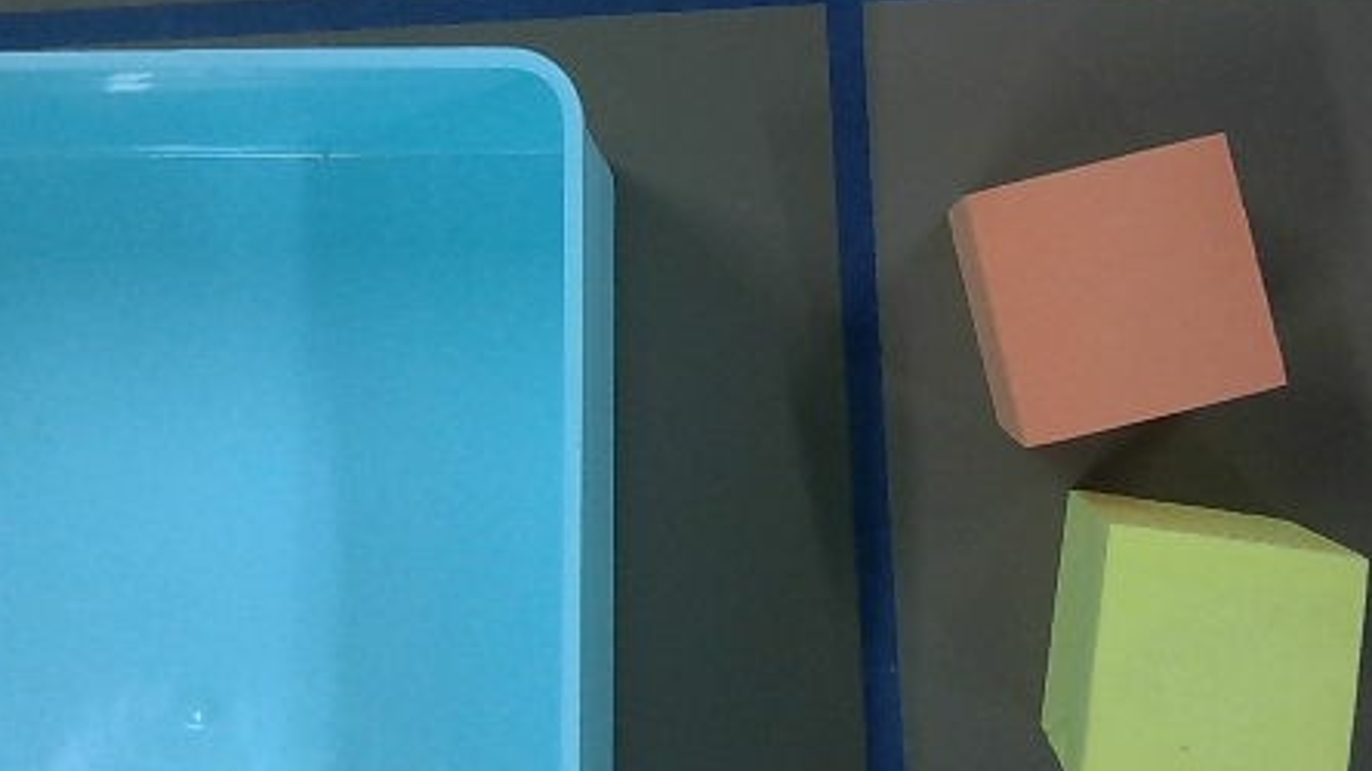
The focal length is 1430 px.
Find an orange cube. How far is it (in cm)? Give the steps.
Pixel: (1108, 272)
Edge pixels: (1085, 168), (1146, 416)
Span in the image = sqrt((1146 - 1085)**2 + (416 - 168)**2) = 255 px
True span ~ 5.9 cm
Distance = focal length * true span / span in the image = 1430 * 5.9 / 255 = 33.1 cm
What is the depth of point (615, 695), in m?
0.390
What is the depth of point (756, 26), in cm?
39.6
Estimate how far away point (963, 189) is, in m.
0.394
